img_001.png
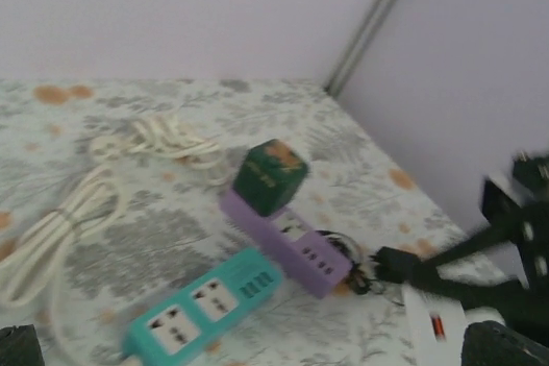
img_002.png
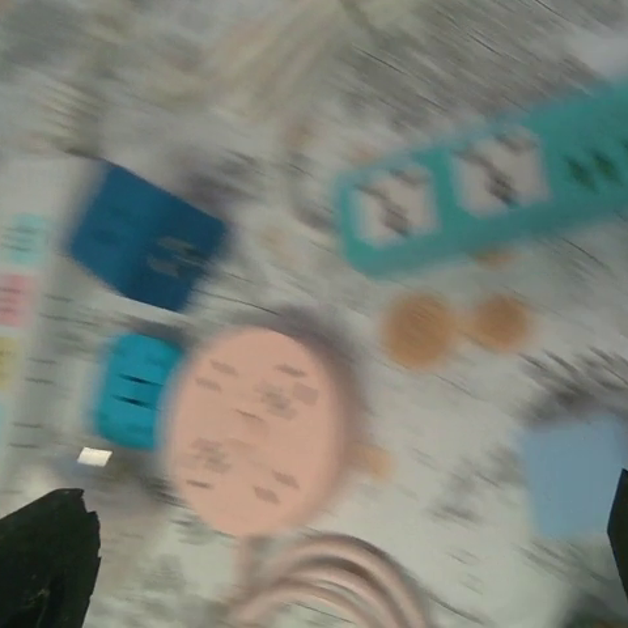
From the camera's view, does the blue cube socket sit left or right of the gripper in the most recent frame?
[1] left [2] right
1

